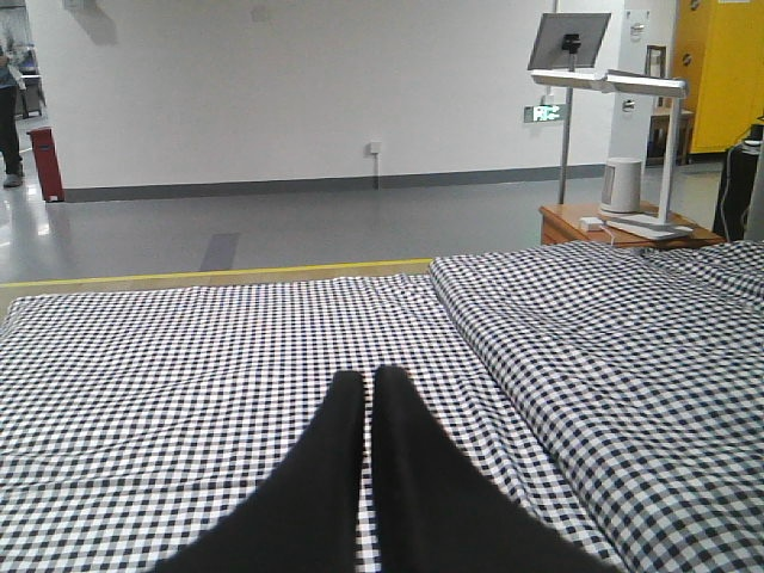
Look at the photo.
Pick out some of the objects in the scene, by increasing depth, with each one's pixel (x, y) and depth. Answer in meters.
white metal stand: [659, 227], 1.810 m
white cylindrical container: [621, 191], 1.957 m
gray monitor: [549, 51], 2.194 m

